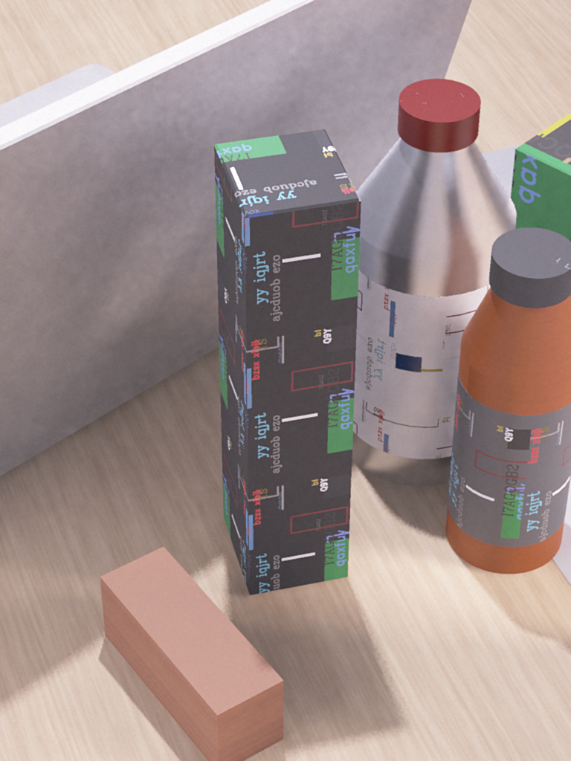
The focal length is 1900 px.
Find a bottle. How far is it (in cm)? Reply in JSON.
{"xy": [514, 409], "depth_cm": 68.2}
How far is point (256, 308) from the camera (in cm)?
63.7
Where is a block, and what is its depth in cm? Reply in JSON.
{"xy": [192, 658], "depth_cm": 66.2}
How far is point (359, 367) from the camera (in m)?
0.752
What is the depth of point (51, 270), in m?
0.689
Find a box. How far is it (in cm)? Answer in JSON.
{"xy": [287, 354], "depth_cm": 65.4}
